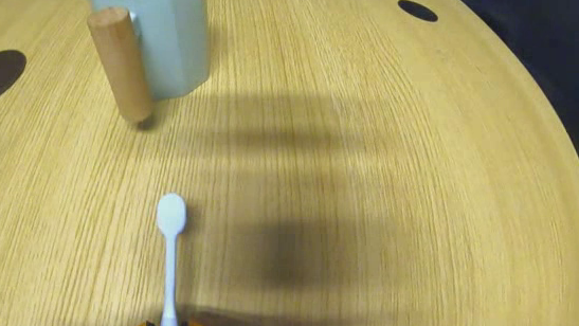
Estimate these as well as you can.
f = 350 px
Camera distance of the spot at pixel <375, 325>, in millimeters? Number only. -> 156
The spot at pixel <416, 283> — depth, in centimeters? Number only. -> 17.4
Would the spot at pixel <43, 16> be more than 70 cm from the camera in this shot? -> No
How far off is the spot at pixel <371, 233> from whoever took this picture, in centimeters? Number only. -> 18.7
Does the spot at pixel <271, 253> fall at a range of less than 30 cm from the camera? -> Yes
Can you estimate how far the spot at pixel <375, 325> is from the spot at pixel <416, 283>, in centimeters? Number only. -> 3.7
